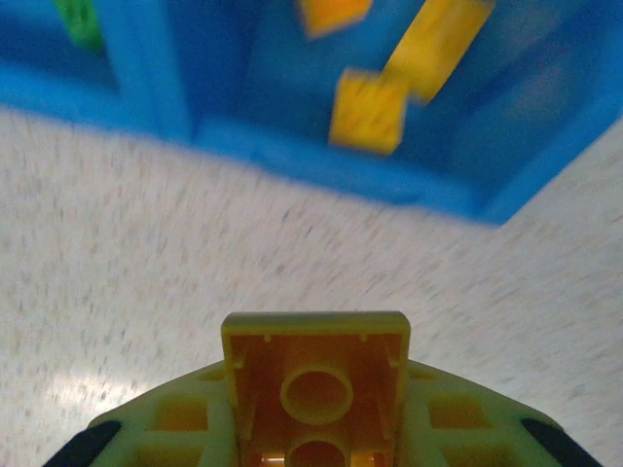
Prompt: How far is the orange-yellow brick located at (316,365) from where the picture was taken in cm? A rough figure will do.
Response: 7

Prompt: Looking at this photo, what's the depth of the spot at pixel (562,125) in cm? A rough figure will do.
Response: 14

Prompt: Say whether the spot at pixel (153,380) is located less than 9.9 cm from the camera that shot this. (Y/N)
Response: N.

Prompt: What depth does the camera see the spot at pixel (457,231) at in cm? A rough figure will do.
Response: 22

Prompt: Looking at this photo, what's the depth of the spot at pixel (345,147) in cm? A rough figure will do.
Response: 18

